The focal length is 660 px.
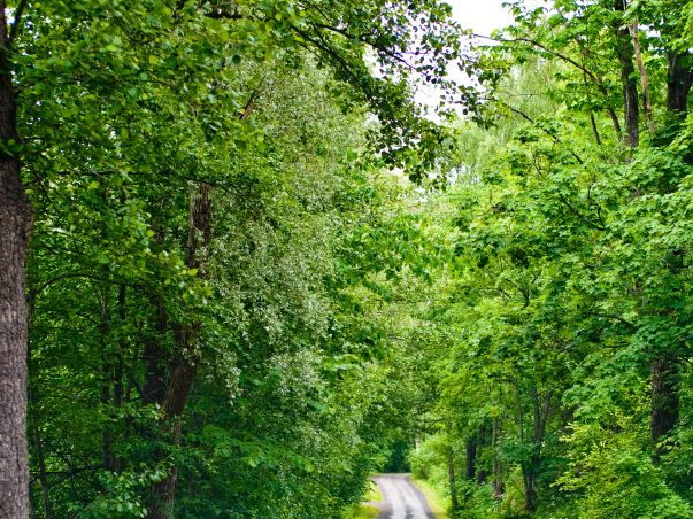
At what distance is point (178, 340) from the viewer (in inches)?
396

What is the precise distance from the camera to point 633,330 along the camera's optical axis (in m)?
11.1

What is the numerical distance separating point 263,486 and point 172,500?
1.42 meters

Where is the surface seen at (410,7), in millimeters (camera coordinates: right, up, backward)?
(783, 2930, -8003)

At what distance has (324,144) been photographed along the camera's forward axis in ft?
36.0

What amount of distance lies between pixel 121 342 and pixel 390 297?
5357 millimetres

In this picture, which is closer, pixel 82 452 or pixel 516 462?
pixel 82 452

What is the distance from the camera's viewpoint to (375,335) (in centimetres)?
1079

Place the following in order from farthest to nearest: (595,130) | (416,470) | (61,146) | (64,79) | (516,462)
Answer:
1. (416,470)
2. (516,462)
3. (595,130)
4. (61,146)
5. (64,79)

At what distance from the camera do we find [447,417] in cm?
2657

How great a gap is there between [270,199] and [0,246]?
11.3ft

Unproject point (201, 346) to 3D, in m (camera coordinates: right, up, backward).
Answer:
(-1.97, -1.22, -9.26)

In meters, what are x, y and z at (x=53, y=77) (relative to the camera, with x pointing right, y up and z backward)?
(-2.34, 1.45, -5.78)

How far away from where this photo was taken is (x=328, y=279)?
1043 centimetres

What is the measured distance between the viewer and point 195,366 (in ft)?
32.4

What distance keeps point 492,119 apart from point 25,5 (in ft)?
16.8

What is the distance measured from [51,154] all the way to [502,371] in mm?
10755

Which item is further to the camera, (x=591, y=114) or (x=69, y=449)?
(x=591, y=114)

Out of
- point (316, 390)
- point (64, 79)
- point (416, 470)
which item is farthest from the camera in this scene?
point (416, 470)

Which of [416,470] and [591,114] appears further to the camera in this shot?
[416,470]

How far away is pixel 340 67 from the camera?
8.43 metres

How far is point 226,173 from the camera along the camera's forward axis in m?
8.26

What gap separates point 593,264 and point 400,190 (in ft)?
13.9
